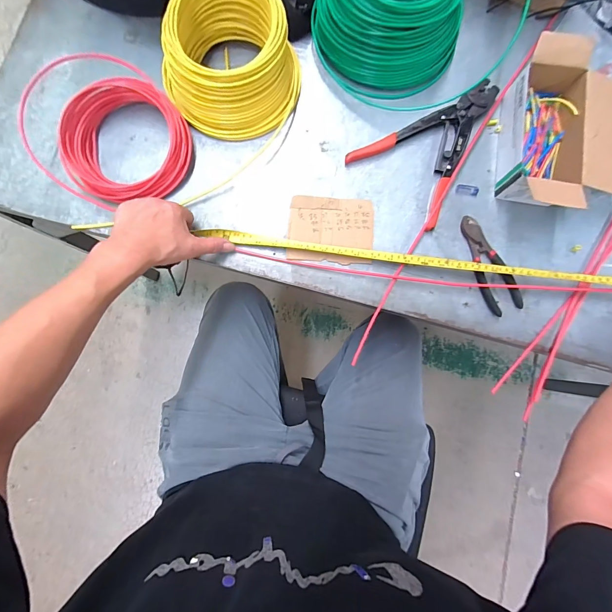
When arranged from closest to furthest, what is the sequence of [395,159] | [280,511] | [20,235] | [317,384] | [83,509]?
[280,511] < [395,159] < [317,384] < [83,509] < [20,235]

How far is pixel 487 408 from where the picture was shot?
107.8 centimetres

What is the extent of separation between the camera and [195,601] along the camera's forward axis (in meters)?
0.224

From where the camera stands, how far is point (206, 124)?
50.9cm

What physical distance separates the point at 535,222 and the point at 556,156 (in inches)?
4.04

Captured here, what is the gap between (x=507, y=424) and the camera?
42.10 inches

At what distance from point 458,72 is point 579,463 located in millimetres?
600

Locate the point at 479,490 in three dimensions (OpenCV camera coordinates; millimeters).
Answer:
(565, 601, 1050)

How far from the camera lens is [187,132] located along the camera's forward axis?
0.511 metres

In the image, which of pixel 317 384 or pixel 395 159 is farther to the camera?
pixel 317 384

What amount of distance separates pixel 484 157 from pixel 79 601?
2.308ft

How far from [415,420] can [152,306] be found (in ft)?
3.021

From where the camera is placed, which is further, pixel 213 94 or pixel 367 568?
pixel 213 94

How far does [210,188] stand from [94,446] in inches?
38.21

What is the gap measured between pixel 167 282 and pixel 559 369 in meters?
1.393

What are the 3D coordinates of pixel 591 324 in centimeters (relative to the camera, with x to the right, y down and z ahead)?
(42.7, 2.9, 49.0)

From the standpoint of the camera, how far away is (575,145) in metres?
0.475

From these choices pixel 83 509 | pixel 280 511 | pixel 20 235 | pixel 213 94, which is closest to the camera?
pixel 280 511

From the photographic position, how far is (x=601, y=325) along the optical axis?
1.615ft

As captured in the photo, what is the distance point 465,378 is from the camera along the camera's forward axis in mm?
1086

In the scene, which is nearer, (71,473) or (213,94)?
(213,94)

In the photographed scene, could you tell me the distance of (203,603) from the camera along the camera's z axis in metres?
0.223

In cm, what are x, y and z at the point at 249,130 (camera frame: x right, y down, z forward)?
(-9.2, -28.4, 52.5)
